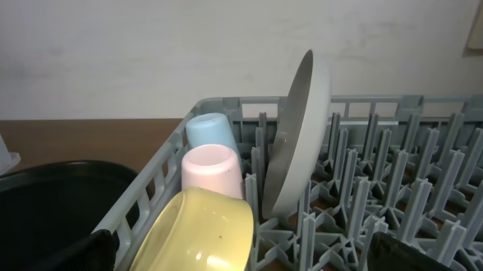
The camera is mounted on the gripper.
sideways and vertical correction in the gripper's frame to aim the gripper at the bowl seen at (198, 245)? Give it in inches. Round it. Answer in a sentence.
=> The in-plane displacement from the gripper axis to the bowl seen at (198, 245) amounts to 1 inch to the left and 2 inches down.
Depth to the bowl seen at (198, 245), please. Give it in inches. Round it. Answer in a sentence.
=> The bowl seen at (198, 245) sits about 6 inches away.
